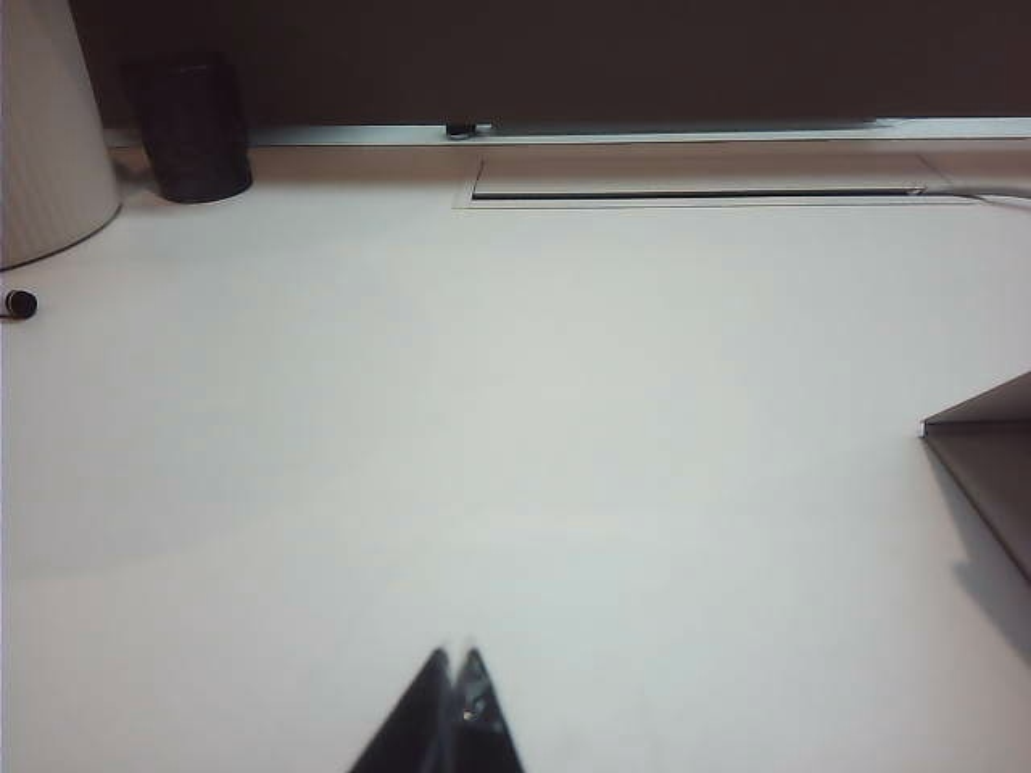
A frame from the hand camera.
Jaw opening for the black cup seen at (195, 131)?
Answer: approximately 3.1 in
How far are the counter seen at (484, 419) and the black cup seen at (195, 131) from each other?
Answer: approximately 15.1 in
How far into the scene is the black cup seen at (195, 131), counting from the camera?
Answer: approximately 22.0 in
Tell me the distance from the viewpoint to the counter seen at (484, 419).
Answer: approximately 13.4 in
